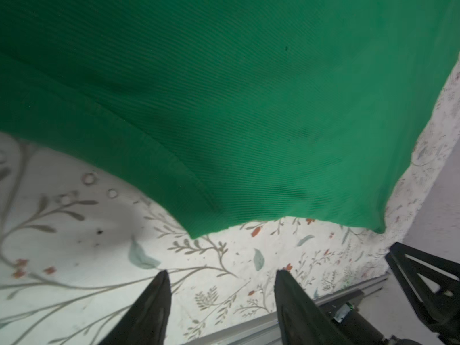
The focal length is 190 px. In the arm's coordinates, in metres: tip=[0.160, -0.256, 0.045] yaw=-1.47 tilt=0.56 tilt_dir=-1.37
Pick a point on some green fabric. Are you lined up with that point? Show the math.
Green fabric: at (257, 109)
Spot straight below the gripper: (193, 235)
Gap right in the image: about 0.045 m
Gap up in the image: about 0.070 m
Image right, in the arm's axes = (cos(yaw), sin(yaw)) = (cos(-1.47), sin(-1.47)) = (0.101, -0.995)
Image up, in the arm's axes = (-sin(yaw), cos(yaw)) = (0.995, 0.101)
Move = gap right * image right + gap up * image up = 0.045 * (0.101, -0.995) + 0.070 * (0.995, 0.101) = (0.074, -0.038) m
Goal = tip + move = (0.160, -0.256) + (0.074, -0.038) = (0.234, -0.294) m
Distance to move = sqrt(0.074^2 + (-0.038)^2) = 0.083 m
Lined up (within 0.02 m)? 0.083 >= 0.02, so no
